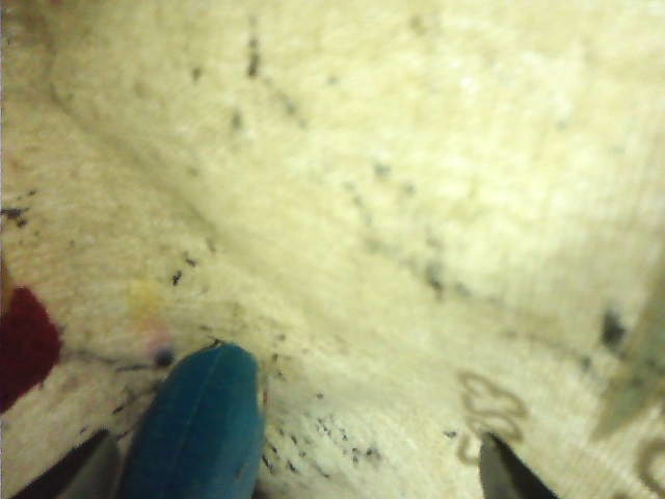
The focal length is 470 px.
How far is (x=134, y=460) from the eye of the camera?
95 mm

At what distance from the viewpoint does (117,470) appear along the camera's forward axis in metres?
0.091

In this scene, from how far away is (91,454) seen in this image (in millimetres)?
83
